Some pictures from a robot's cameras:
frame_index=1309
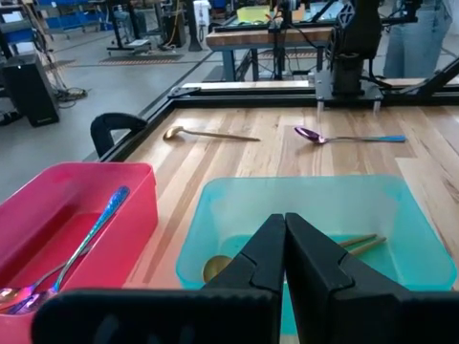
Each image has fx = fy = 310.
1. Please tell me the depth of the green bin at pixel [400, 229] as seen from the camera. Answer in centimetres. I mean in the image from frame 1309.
26.7 centimetres
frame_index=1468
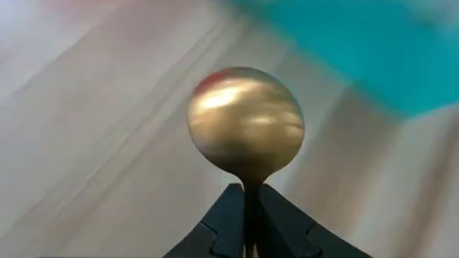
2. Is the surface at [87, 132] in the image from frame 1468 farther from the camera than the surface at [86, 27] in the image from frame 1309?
No
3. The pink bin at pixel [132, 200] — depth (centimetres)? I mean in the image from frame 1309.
29.9 centimetres
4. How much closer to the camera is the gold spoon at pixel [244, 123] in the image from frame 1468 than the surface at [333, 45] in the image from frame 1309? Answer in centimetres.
47.2 centimetres
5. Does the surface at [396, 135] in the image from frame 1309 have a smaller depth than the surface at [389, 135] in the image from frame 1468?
No
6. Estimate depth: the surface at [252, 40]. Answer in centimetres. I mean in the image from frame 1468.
19.7 centimetres
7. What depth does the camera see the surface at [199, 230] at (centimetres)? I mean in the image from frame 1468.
6.9 centimetres
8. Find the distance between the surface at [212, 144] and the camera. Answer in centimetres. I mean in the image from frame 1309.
52.4 centimetres
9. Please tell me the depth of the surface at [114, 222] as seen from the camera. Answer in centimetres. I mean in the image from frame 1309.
27.0 centimetres
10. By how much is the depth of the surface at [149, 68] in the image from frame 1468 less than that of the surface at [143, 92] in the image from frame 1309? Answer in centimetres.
353.6 centimetres
